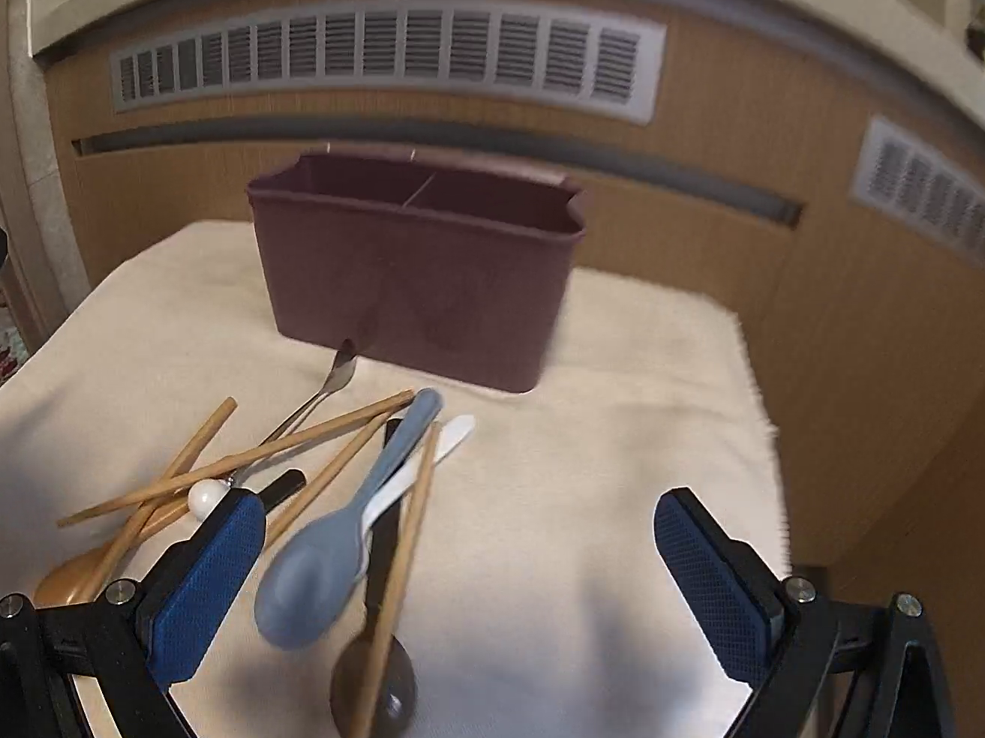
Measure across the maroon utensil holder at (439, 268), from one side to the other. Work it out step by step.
Real span ≈ 12.6 cm
Edges: (394, 362), (422, 163)
Span in the image = √((422 - 394)² + (362 - 163)²) = 201 px
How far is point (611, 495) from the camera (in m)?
0.212
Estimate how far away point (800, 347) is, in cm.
36.9
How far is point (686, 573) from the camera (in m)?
0.088
